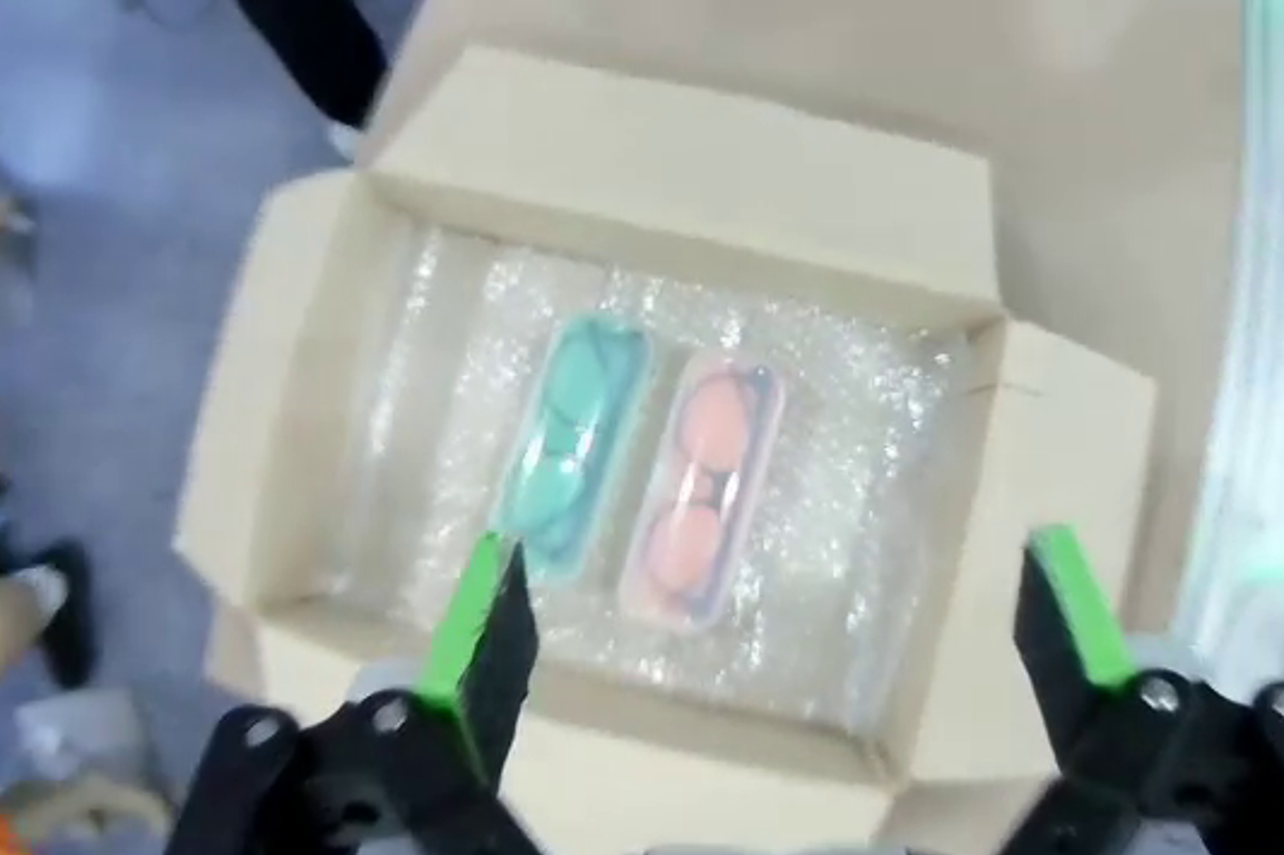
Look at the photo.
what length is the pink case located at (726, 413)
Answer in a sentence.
The real-world length of the pink case located at (726, 413) comes to approximately 0.165 m.
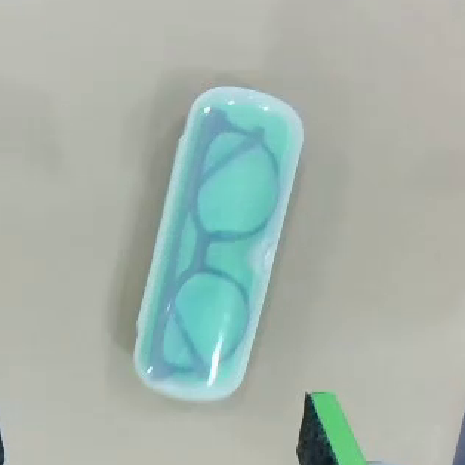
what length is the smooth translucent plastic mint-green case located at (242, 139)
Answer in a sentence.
The real-world length of the smooth translucent plastic mint-green case located at (242, 139) comes to approximately 0.165 m.
